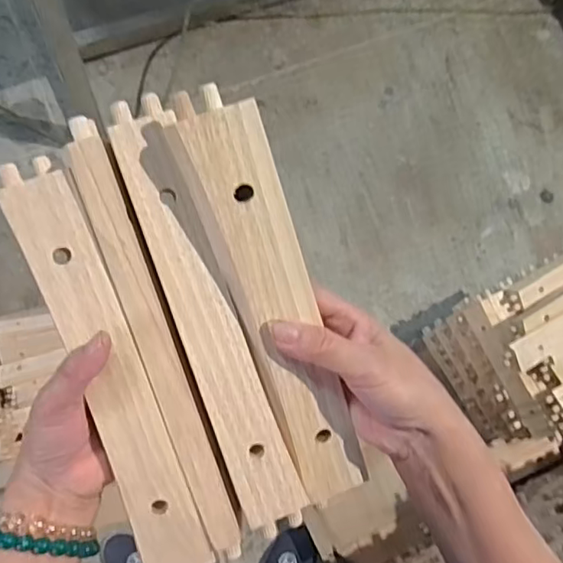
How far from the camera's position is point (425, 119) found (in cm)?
148.2

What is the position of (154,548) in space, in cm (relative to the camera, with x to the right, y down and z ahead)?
(-7.7, 16.3, 33.9)

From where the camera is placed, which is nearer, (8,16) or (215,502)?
(215,502)

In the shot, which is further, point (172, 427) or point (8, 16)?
point (8, 16)

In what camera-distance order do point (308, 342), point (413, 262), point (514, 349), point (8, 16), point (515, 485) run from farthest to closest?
point (8, 16) > point (413, 262) > point (515, 485) > point (514, 349) > point (308, 342)

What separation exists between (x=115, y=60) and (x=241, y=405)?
1.476m

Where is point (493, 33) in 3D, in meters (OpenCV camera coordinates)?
(0.594, -0.697, 1.562)

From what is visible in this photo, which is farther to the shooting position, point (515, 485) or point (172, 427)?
point (515, 485)

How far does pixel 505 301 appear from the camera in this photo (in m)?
0.954

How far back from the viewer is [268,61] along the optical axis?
1.523m

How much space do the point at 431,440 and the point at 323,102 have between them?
130.7cm

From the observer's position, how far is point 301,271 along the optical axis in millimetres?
319

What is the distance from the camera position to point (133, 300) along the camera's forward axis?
1.034 ft

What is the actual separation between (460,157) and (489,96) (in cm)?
20.7

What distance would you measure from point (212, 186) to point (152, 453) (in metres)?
0.161

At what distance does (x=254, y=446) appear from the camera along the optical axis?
337 mm

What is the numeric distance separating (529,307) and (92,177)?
0.824 metres

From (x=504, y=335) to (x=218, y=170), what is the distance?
0.785 metres

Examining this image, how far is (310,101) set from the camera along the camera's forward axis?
1.492 meters

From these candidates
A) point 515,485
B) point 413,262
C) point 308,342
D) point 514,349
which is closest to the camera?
point 308,342

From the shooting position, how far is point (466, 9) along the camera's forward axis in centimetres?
158.5

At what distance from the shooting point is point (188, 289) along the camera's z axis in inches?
12.73

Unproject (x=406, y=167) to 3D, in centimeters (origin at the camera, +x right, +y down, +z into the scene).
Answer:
(32.2, -29.4, 143.2)
